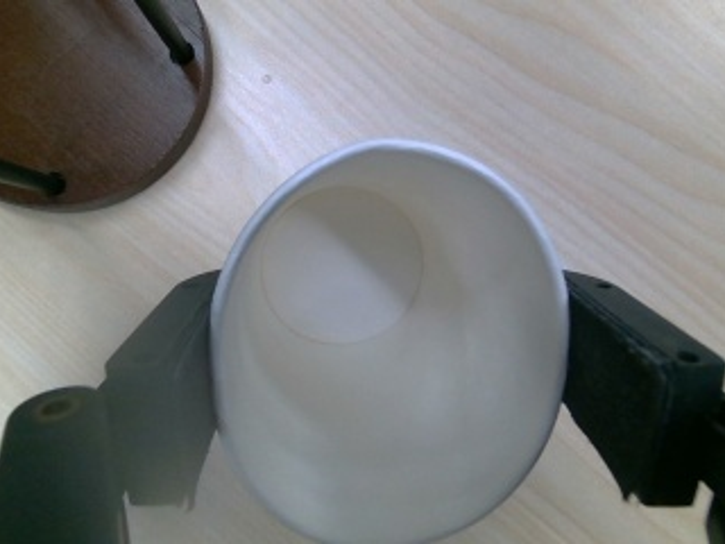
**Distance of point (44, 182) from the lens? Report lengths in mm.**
157 mm

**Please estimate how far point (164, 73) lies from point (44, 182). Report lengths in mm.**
55 mm

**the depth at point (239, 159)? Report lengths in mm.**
181 mm

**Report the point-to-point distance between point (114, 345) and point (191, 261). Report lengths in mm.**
41 mm

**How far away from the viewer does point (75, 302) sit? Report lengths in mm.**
176 mm

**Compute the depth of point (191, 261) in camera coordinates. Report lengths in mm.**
179 mm

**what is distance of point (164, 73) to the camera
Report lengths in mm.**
170 mm

